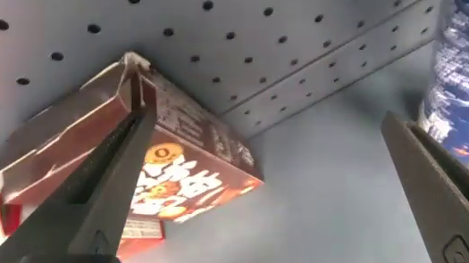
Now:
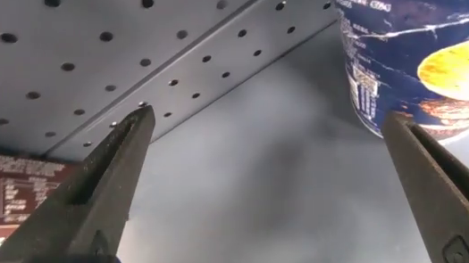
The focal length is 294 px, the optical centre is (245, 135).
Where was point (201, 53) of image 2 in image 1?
[360, 42]
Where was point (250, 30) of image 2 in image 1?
[400, 27]
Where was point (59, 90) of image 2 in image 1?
[264, 59]
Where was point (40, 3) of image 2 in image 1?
out of view
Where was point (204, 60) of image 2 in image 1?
[358, 48]
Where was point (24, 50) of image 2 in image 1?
[269, 22]
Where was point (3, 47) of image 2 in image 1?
[260, 18]
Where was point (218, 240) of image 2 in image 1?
[352, 198]
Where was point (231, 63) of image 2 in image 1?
[373, 54]
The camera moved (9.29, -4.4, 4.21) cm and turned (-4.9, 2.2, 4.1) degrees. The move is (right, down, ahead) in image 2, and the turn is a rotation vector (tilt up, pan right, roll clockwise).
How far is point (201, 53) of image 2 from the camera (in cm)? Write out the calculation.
In image 1: (360, 42)
Lens distortion: small
With the camera's turn undone = (360, 42) rotated by (4.9, -2.2, -4.1) degrees = (343, 7)
Disparity in x = 343 − 201 = 142 px
Pixels from centre = 343 − 245 = 98 px
Depth = (focal length × move right − pixels from centre × move ahead) / disparity = (294 × 9.29 − 98 × 4.21) / 142 = (2731.26 − 412.58) / 142 = 2318.68 / 142 = 16.3 cm
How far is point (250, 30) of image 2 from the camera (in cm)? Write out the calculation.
In image 1: (400, 27)
Lens distortion: small
With the camera's turn undone = (400, 27) rotated by (4.9, -2.2, -4.1) degrees = (382, -11)
Disparity in x = 382 − 250 = 132 px
Pixels from centre = 382 − 245 = 137 px
Depth = (focal length × move right − pixels from centre × move ahead) / disparity = (294 × 9.29 − 137 × 4.21) / 132 = (2731.26 − 576.77) / 132 = 2154.49 / 132 = 16.3 cm
